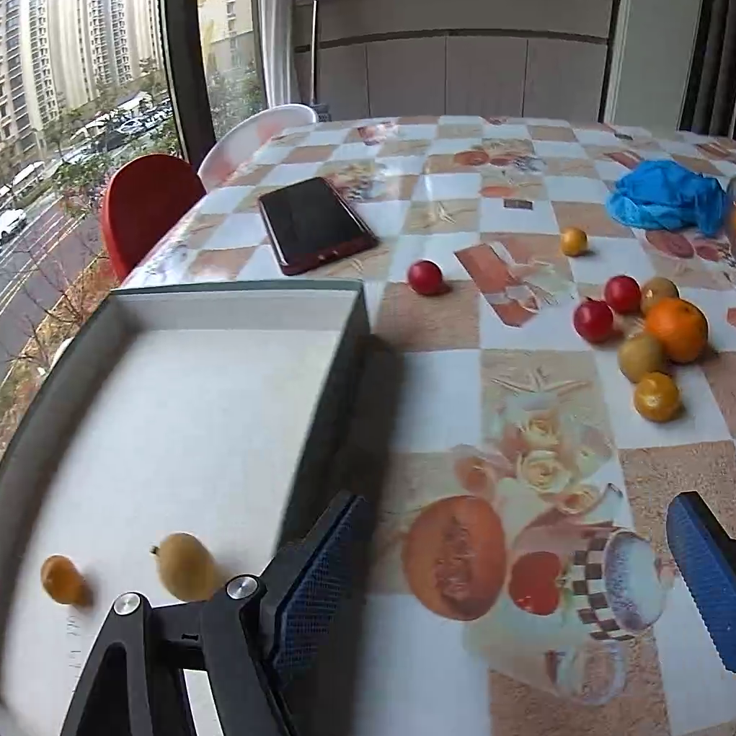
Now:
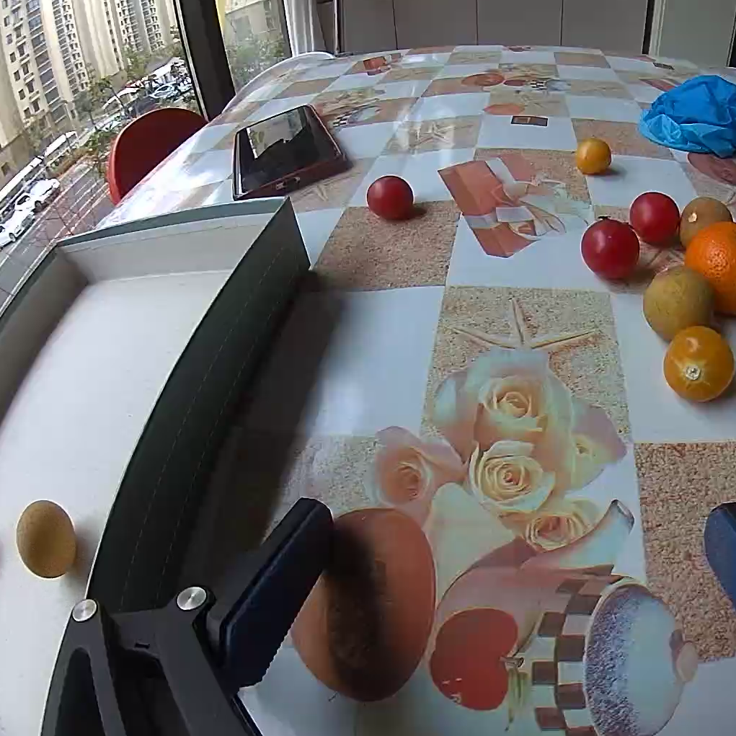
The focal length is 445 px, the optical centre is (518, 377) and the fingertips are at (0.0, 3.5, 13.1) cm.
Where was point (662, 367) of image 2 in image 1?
[632, 400]
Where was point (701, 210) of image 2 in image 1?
[655, 287]
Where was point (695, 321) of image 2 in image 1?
[652, 369]
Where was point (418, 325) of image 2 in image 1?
[466, 377]
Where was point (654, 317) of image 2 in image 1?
[625, 368]
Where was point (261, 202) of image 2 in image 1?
[331, 282]
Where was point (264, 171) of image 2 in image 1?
[302, 243]
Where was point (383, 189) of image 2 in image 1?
[420, 271]
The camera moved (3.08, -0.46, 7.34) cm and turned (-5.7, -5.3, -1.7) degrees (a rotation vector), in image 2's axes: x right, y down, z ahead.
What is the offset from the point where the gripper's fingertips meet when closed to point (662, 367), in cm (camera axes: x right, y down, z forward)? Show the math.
Match in image 1: (632, 400)
Lens distortion: too large to triangulate
Depth by eye ≈ 14.8 cm
Right of the camera ≈ 5.0 cm
Down from the camera ≈ -0.3 cm
Offset = (right, down, depth) − fingertips = (5.0, -0.3, 14.8) − (0.0, 3.5, 13.1) = (5.0, -3.8, 1.7) cm
Is that point where the fingertips would close? no
